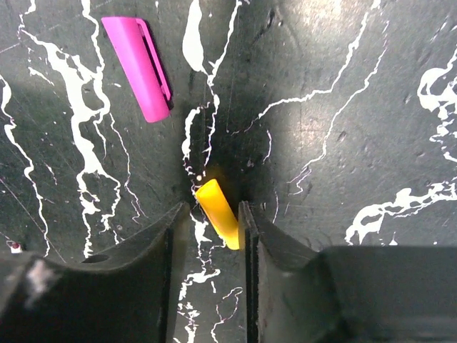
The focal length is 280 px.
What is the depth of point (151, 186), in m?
0.150
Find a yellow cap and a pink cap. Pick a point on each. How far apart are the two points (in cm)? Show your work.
Yellow cap: at (220, 215), depth: about 14.4 cm
Pink cap: at (137, 68), depth: about 11.0 cm
Difference in the image plane: about 7.0 cm
Depth difference = 14.4 - 11.0 = 3.4 cm
Total distance = sqrt(difference in the image plane^2 + depth difference^2) = sqrt(7.0^2 + 3.4^2) = 7.8 cm
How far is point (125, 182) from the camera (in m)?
0.150
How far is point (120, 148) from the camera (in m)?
0.140
